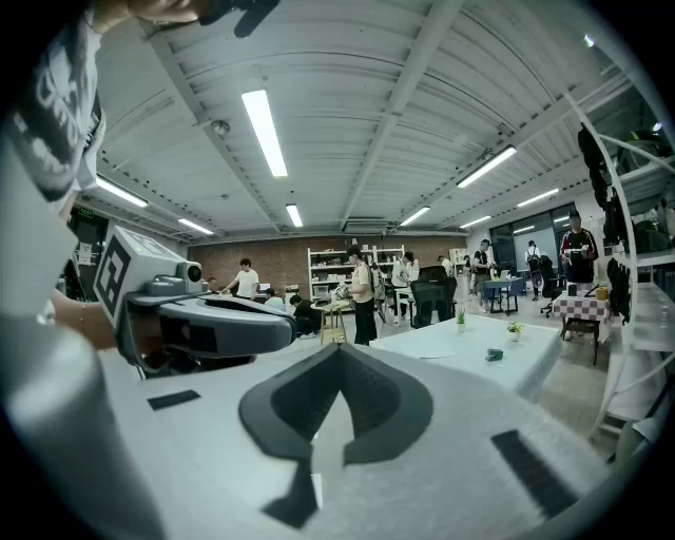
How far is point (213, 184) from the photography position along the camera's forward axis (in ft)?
7.614

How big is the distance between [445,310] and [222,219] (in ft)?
17.765

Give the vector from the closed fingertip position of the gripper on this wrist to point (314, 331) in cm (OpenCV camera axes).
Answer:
(-48.5, 128.9, 291.2)

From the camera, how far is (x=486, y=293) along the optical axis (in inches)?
110.33

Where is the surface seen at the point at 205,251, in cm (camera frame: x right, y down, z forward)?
(-467.6, -46.2, 455.4)

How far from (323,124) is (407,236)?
4.327m

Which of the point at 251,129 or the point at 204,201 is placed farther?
the point at 204,201

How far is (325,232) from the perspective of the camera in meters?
5.018

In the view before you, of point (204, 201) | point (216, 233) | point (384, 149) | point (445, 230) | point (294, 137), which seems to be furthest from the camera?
point (445, 230)

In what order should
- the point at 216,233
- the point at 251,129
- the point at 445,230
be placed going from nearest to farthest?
the point at 251,129, the point at 216,233, the point at 445,230

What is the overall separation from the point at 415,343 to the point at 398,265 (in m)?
2.801

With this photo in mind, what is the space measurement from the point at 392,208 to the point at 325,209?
6.113 feet

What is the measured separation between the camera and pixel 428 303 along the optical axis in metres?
1.713

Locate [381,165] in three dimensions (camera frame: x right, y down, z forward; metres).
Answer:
(0.720, -1.718, 2.424)

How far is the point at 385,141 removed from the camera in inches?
65.40

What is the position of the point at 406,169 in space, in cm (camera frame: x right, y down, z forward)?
(122.4, -174.3, 251.4)

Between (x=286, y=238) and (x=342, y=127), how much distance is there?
152.81 inches

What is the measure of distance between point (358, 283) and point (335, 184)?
2.075 meters

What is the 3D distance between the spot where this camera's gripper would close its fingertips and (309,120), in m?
2.281

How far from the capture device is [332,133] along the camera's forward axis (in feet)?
5.657

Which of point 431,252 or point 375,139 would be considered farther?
point 431,252

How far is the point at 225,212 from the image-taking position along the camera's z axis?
3.466 meters

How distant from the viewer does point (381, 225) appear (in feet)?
15.906

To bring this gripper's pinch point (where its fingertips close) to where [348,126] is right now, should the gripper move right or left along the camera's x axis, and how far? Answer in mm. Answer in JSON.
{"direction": "right", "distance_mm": 122}

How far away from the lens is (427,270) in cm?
166.7

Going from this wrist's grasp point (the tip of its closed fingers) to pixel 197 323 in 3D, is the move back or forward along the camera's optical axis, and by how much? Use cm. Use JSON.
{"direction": "back", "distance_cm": 2.4}

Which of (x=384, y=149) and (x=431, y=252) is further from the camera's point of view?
(x=431, y=252)
